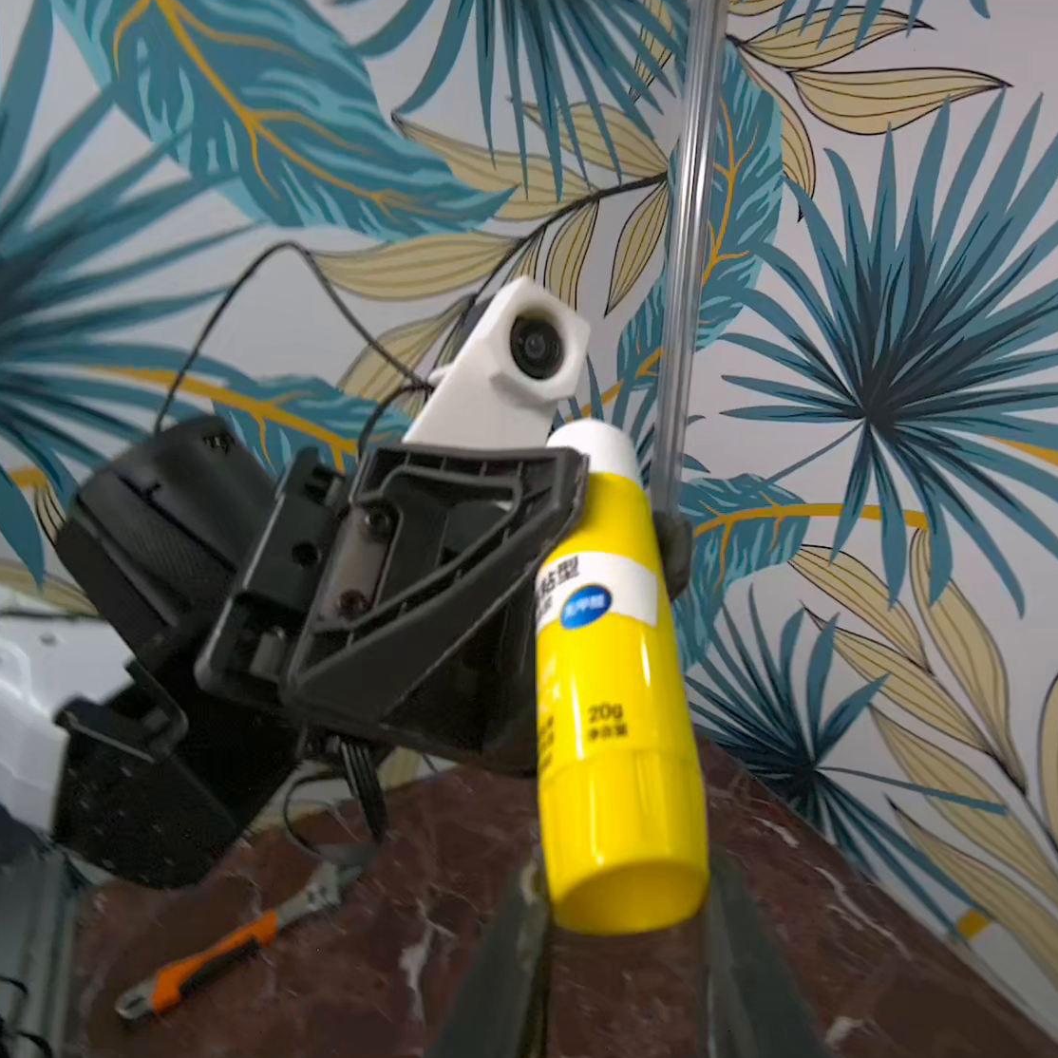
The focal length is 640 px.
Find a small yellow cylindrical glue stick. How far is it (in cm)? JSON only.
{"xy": [619, 757], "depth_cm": 9.0}
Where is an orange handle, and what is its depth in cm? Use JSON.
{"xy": [208, 963], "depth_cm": 54.8}
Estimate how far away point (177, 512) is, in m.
0.21
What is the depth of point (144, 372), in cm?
58.1
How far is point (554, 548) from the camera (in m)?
0.12
